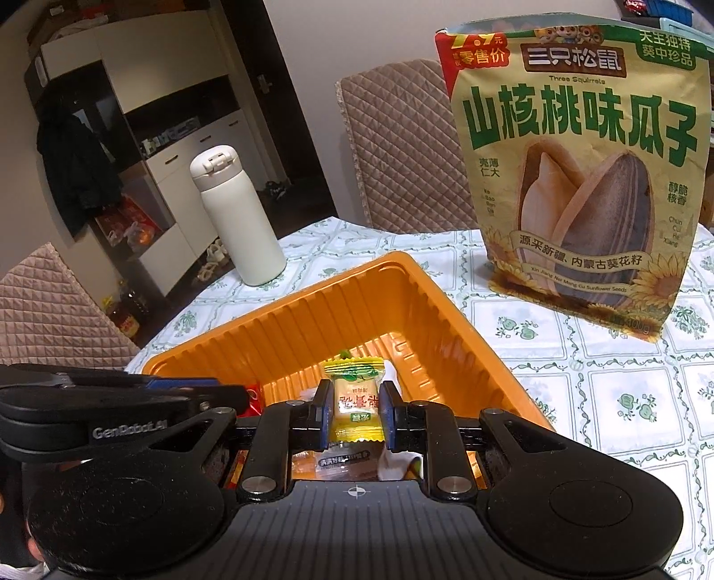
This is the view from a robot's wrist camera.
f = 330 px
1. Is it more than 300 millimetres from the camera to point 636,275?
No.
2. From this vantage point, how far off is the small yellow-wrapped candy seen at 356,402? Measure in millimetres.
139 millimetres.
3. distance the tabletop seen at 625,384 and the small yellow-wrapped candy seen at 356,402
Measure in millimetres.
226 millimetres.
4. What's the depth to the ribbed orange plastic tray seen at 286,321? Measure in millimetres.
286 millimetres.
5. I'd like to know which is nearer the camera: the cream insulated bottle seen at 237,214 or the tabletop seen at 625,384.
The tabletop.
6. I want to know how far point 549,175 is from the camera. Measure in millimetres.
194 millimetres.
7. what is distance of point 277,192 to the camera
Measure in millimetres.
2794 millimetres.
